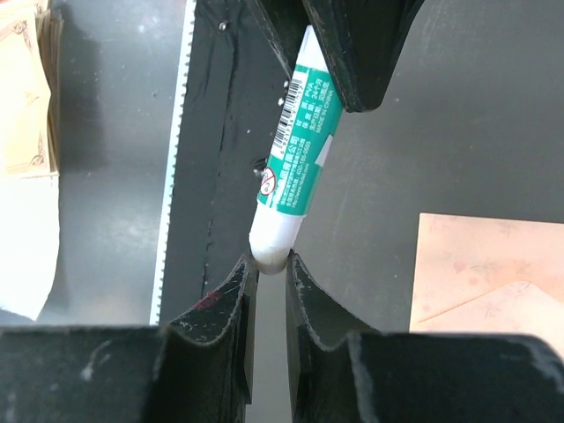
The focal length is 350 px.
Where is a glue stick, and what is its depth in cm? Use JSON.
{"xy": [312, 110], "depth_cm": 10.7}
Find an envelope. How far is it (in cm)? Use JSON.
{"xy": [490, 273], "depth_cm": 27.7}
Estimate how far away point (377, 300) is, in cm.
31.5
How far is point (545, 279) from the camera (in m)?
0.264
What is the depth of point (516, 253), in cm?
27.0
